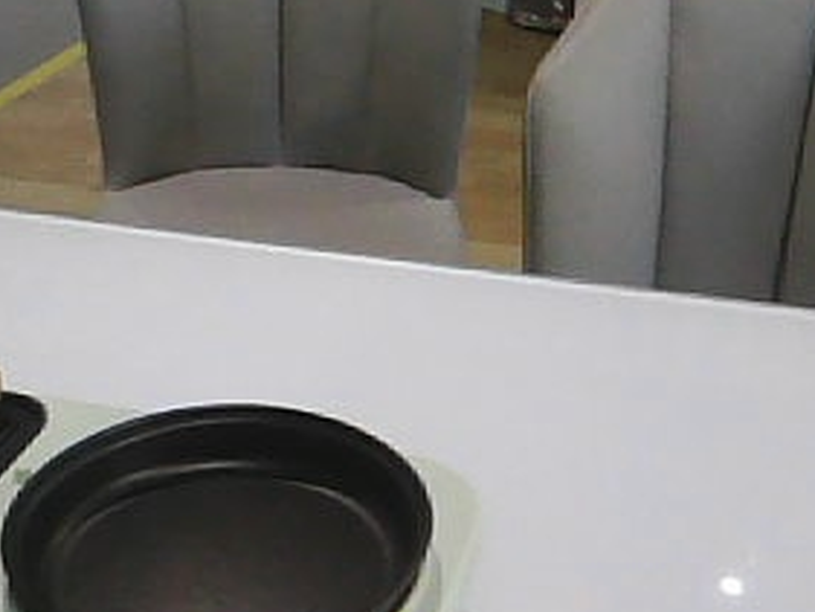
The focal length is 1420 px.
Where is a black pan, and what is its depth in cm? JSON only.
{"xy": [218, 540], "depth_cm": 57.6}
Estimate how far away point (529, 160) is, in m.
1.28
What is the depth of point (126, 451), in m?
0.60
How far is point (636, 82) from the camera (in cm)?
128.1
